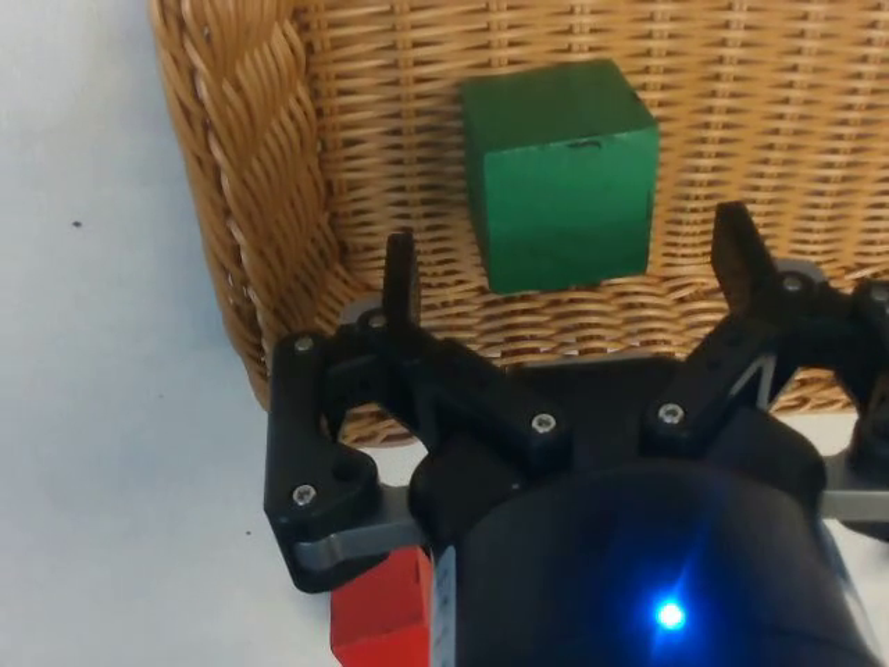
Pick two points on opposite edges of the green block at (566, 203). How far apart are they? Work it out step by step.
True span ≈ 6.9 cm
Opposite edges: (552, 67), (576, 287)
Span in pixels = √((576 - 552)² + (287 - 67)²) = 221 px
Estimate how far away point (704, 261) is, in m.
0.329
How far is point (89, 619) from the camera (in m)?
0.458
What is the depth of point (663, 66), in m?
0.276
